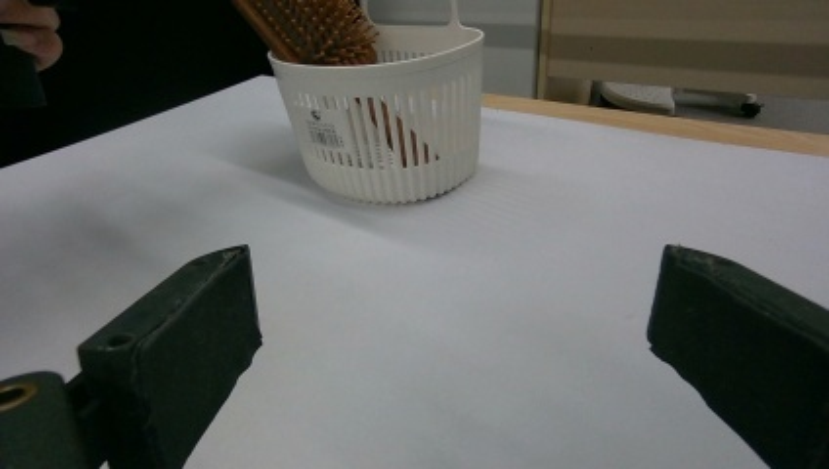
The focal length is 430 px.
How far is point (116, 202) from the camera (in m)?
0.362
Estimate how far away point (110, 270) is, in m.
0.283
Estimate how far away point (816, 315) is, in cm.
6.3
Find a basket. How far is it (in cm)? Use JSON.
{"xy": [384, 116], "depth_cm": 26.8}
